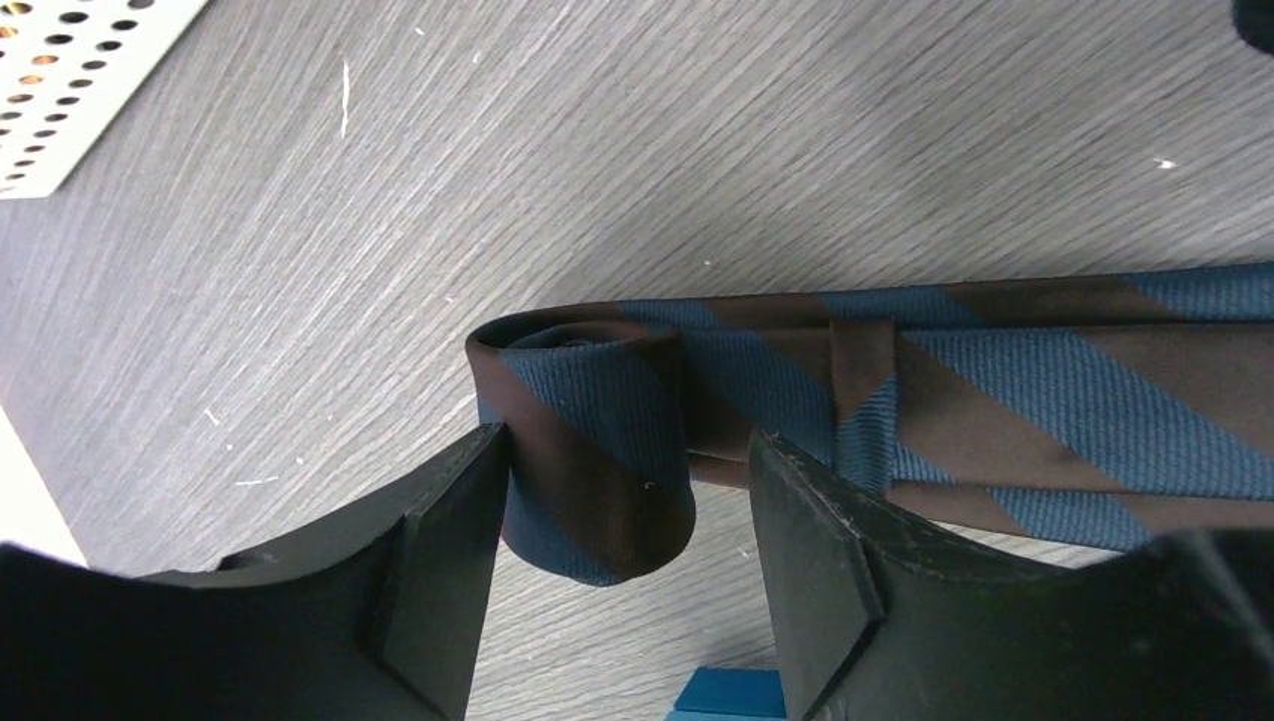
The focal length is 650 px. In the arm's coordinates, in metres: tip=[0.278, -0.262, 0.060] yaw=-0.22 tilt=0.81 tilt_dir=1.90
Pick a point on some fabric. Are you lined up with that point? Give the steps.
Fabric: pixel (1046, 409)
Where the gripper would land if it went straight down: (623, 441)
Offset right in the picture ≈ 0.084 m
Offset up in the picture ≈ 0.013 m
Picture right, in the arm's axes = (cos(yaw), sin(yaw)) = (cos(-0.22), sin(-0.22)) = (0.976, -0.218)
Picture up, in the arm's axes = (-sin(yaw), cos(yaw)) = (0.218, 0.976)
Move = offset right × picture right + offset up × picture up = 0.084 × (0.976, -0.218) + 0.013 × (0.218, 0.976) = (0.085, -0.006) m
Target = tip + move = (0.278, -0.262) + (0.085, -0.006) = (0.363, -0.268) m
Distance to move = √(0.085² + (-0.006)²) = 0.085 m
Lined up (within 0.02 m)? 0.085 ≥ 0.02, so no
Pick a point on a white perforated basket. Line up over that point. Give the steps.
White perforated basket: pixel (81, 45)
Where the gripper would land if it went straight down: (623, 441)
Offset right in the picture ≈ -0.236 m
Offset up in the picture ≈ 0.114 m
Picture right, in the arm's axes = (cos(yaw), sin(yaw)) = (cos(-0.22), sin(-0.22)) = (0.976, -0.218)
Picture up, in the arm's axes = (-sin(yaw), cos(yaw)) = (0.218, 0.976)
Move = offset right × picture right + offset up × picture up = -0.236 × (0.976, -0.218) + 0.114 × (0.218, 0.976) = (-0.205, 0.163) m
Target = tip + move = (0.278, -0.262) + (-0.205, 0.163) = (0.073, -0.099) m
Distance to move = √((-0.205)² + 0.163²) = 0.262 m
Lined up before the move (within 0.02 m)? 0.262 ≥ 0.02, so no
